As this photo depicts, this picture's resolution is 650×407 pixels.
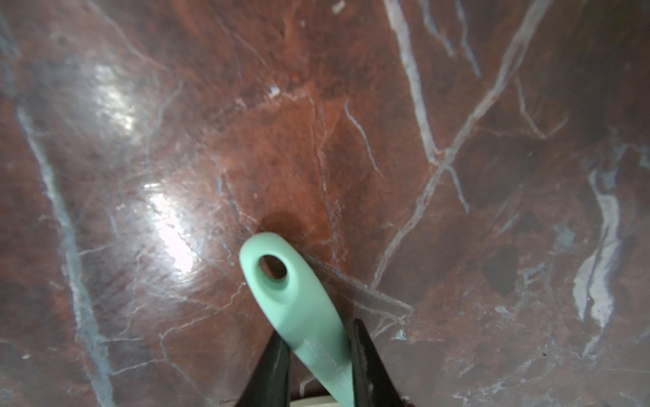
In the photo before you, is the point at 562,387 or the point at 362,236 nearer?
the point at 362,236

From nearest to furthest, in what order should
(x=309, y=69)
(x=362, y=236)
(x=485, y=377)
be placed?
(x=309, y=69) < (x=362, y=236) < (x=485, y=377)

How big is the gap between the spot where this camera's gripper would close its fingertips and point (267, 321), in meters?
0.024

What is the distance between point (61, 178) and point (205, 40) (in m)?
0.054

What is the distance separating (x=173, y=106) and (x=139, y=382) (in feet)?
0.392

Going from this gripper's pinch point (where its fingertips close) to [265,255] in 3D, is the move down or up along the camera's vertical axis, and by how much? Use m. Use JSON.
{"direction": "up", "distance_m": 0.033}

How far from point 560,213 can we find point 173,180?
133 millimetres

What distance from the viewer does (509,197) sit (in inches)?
3.12

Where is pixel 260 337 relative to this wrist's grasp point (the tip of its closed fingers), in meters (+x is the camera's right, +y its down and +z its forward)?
(-0.028, 0.004, 0.003)

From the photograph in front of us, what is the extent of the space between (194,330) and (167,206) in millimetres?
54

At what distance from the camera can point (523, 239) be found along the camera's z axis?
0.290 ft

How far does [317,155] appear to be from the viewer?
0.066 meters

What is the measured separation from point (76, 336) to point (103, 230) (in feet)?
0.171

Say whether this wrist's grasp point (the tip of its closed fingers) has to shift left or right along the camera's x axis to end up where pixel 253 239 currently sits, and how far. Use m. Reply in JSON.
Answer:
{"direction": "left", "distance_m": 0.023}

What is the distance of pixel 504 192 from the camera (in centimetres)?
7.8

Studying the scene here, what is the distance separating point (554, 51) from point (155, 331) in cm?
15.7

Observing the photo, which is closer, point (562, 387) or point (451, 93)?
point (451, 93)

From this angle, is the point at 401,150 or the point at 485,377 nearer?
the point at 401,150

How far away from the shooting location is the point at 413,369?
121 mm

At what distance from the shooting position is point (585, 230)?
0.089 metres

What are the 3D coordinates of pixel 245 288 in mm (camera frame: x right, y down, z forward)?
(-29, 30, 85)

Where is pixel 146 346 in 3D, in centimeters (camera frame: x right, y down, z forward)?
(-7.3, 5.6, 9.4)

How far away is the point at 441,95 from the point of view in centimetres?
6.3

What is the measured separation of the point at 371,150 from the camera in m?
0.067

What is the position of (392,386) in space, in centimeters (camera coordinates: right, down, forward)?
(1.9, 4.7, 6.3)

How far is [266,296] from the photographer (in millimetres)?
77

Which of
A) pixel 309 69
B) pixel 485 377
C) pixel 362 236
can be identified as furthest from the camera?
pixel 485 377
